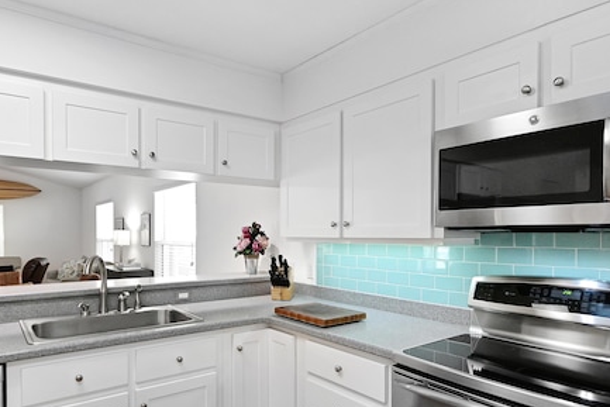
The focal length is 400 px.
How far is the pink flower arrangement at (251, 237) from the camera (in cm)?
291.0
